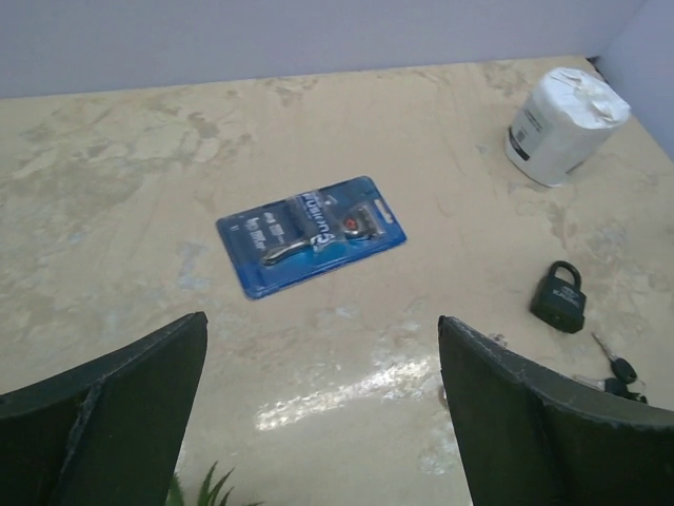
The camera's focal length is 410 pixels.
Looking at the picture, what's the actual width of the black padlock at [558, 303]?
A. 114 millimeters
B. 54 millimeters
B. 54 millimeters
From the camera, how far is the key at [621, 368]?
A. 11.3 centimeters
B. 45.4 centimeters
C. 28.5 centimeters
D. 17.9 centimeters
B. 45.4 centimeters
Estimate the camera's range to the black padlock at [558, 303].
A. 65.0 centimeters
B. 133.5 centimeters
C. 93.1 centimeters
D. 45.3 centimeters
D. 45.3 centimeters
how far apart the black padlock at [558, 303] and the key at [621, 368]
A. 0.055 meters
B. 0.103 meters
B. 0.103 meters
